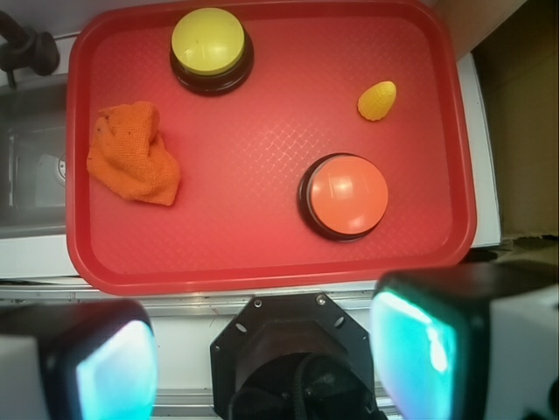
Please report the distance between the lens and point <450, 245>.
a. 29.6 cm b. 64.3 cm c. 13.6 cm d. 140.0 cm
a.

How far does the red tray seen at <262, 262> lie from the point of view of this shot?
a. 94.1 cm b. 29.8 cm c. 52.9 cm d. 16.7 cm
b.

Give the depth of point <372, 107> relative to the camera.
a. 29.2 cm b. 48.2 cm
a.

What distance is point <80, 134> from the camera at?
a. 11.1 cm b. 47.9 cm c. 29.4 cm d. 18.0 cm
c.

